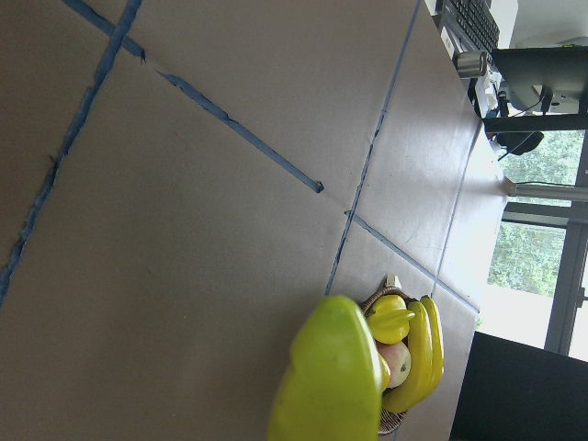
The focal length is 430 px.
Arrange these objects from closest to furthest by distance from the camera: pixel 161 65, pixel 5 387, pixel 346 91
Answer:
1. pixel 5 387
2. pixel 161 65
3. pixel 346 91

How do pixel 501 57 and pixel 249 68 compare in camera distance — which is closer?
pixel 249 68

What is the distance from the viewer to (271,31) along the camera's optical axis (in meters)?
0.46

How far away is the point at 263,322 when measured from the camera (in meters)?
0.51

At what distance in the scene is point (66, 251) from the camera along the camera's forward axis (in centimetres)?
32.2

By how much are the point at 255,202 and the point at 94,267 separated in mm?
186

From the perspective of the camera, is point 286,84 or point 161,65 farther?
point 286,84

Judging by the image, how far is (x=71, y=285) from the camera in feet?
1.08

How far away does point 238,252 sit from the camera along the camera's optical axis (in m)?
0.46

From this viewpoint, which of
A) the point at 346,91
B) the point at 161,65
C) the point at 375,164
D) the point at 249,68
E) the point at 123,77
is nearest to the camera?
the point at 123,77

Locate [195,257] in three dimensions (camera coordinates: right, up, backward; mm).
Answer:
(-97, -34, -417)

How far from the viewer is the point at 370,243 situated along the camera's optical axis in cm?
68.4

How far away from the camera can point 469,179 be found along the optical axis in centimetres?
101.4

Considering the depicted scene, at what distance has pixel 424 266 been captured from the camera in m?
0.87

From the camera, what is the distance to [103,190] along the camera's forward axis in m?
0.34

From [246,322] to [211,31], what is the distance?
30.4cm

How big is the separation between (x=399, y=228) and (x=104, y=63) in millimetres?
559

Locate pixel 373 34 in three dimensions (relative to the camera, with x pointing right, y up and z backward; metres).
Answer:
(0.113, 0.270, -0.612)

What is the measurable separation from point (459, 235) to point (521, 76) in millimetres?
403

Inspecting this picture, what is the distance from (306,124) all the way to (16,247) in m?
0.34

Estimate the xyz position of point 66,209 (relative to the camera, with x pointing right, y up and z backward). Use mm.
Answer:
(-170, 10, -318)

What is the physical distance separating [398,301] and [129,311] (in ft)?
1.40

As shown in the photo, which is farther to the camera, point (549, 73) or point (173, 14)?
point (549, 73)
